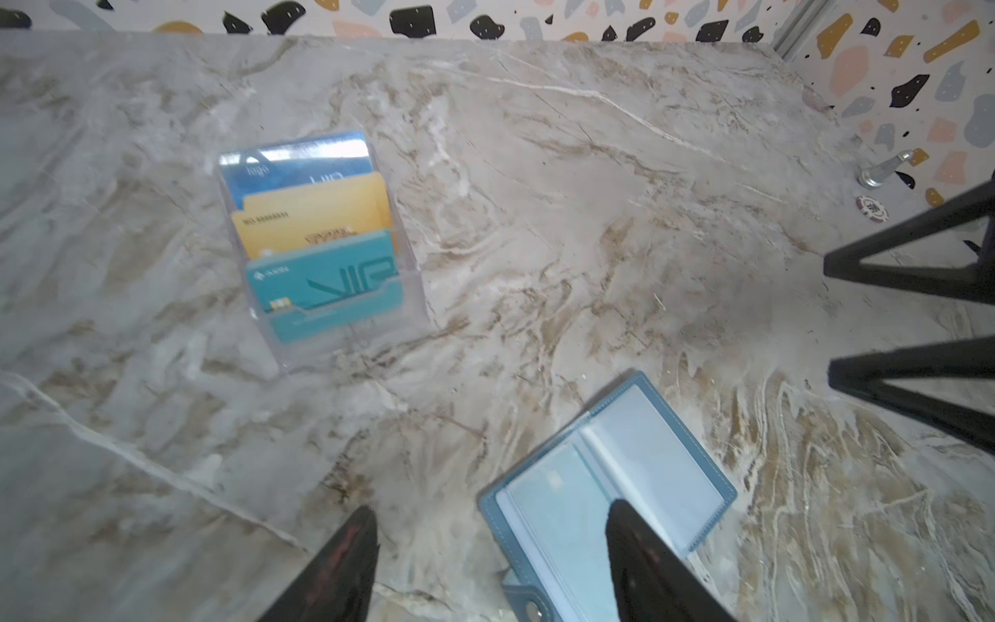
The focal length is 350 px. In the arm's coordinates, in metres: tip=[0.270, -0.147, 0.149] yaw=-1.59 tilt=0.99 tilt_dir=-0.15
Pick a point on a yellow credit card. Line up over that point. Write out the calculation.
Yellow credit card: at (292, 218)
Where the gripper would land: (447, 528)
Error right in the image ≈ -0.113 m
Error up in the image ≈ 0.161 m
Image right, in the arm's axes = (cos(yaw), sin(yaw)) = (cos(-1.59), sin(-1.59)) = (-0.019, -1.000)
Image up, in the arm's axes = (-sin(yaw), cos(yaw)) = (1.000, -0.019)
Move = error right × image right + error up × image up = -0.113 × (-0.019, -1.000) + 0.161 × (1.000, -0.019) = (0.163, 0.110) m
Target = tip + move = (0.270, -0.147) + (0.163, 0.110) = (0.433, -0.037) m
Length of the move = √(0.163² + 0.110²) = 0.197 m
Already lined up (within 0.02 m)? 0.197 ≥ 0.02, so no
